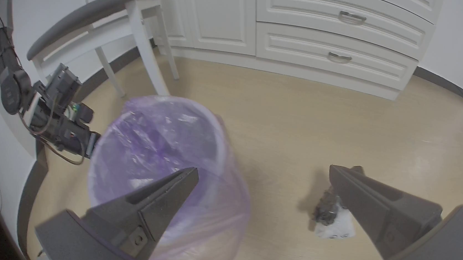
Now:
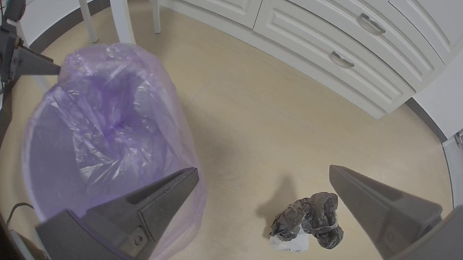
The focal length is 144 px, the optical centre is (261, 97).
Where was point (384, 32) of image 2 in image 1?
[366, 19]
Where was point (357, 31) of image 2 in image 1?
[343, 28]
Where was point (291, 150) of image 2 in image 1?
[316, 147]
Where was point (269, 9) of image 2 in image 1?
[264, 35]
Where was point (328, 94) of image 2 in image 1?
[339, 91]
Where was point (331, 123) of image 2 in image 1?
[348, 115]
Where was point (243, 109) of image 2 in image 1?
[265, 123]
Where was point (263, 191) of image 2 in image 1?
[300, 187]
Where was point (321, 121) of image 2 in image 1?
[338, 116]
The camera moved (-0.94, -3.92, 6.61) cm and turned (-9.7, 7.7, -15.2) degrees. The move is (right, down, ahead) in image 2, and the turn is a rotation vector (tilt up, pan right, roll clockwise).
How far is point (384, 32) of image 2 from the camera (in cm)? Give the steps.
Match in image 1: (366, 19)
Lens distortion: too large to triangulate
Estimated depth ≈ 38.6 cm
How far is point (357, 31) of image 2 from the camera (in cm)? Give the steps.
Match in image 1: (343, 28)
Lens distortion: too large to triangulate
Estimated depth ≈ 43.6 cm
